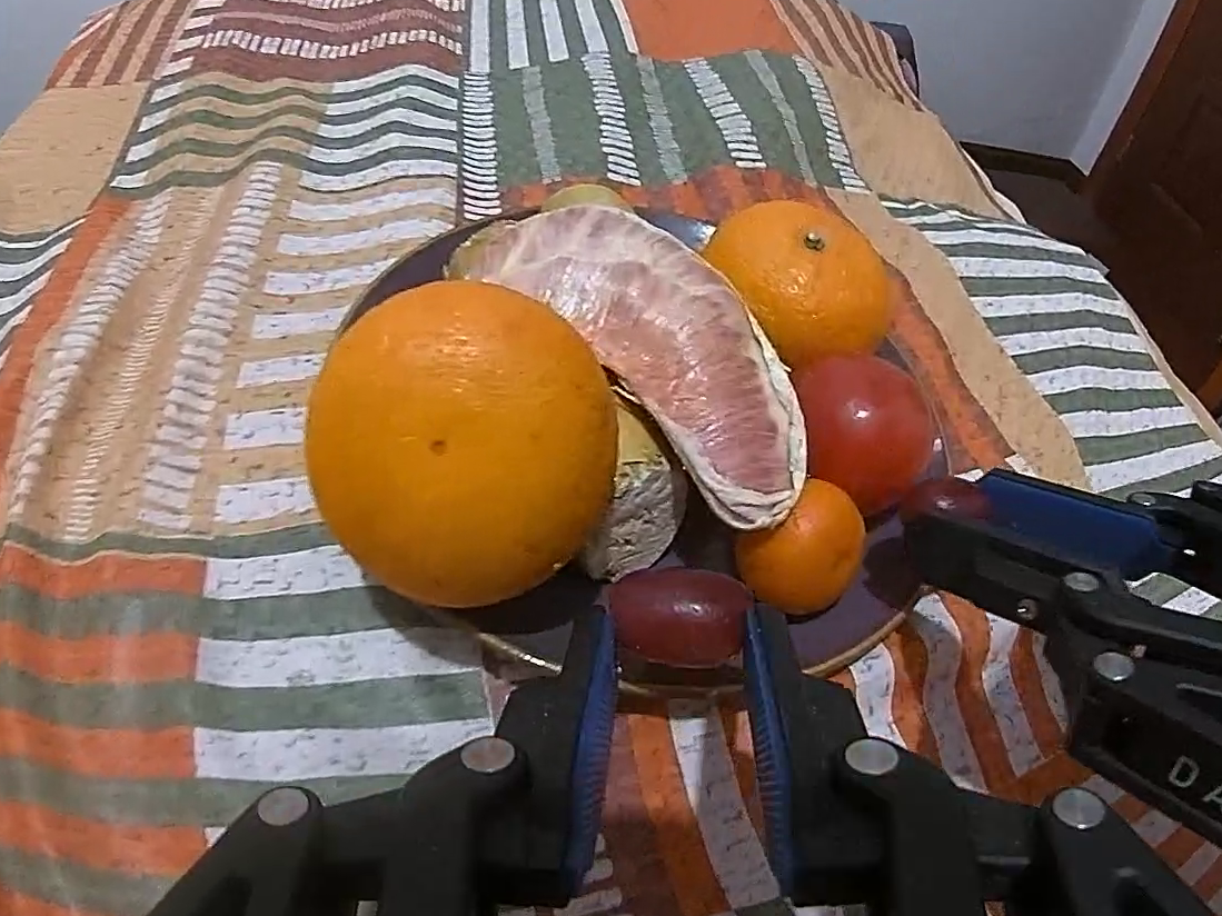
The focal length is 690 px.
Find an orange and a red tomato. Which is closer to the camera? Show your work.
Orange: at (458, 411), depth ≈ 10.9 cm
Red tomato: at (872, 436), depth ≈ 17.4 cm
Compare the depths: 10.9 < 17.4
Closer to the camera: orange
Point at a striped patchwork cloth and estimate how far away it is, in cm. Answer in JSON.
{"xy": [130, 320], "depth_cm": 18.4}
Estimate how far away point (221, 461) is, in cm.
16.7
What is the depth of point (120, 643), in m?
0.125
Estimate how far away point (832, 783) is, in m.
0.075
